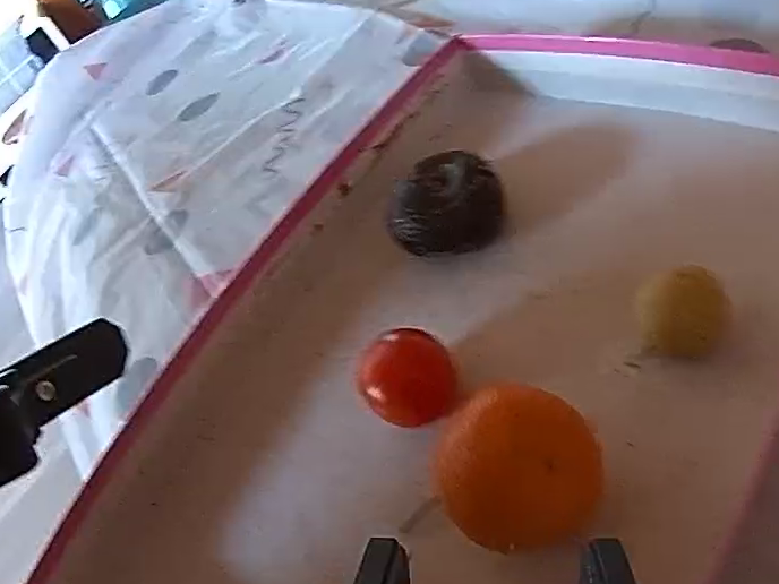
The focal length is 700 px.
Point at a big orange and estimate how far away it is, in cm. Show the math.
Location: (516, 463)
Endpoints: (434, 468), (602, 468)
Apparent size = 602 - 434 = 168 px
Real size ≈ 3.9 cm
Distance from the camera = focal length * real size / apparent size = 700 * 3.9 / 168 = 16.2 cm
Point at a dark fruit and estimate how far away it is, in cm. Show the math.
Location: (447, 207)
Endpoints: (389, 208), (503, 197)
Apparent size = sqrt((503 - 389)^2 + (208 - 197)^2) = 115 px
Real size ≈ 3.9 cm
Distance from the camera = focal length * real size / apparent size = 700 * 3.9 / 115 = 23.7 cm
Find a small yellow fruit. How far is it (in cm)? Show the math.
Location: (679, 310)
Endpoints: (635, 312), (729, 312)
Apparent size = 729 - 635 = 94 px
Real size ≈ 2.6 cm
Distance from the camera = focal length * real size / apparent size = 700 * 2.6 / 94 = 19.4 cm
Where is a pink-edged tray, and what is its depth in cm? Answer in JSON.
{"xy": [227, 514], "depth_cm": 21.4}
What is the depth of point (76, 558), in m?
0.205
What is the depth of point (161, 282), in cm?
30.4
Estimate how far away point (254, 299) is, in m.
0.241
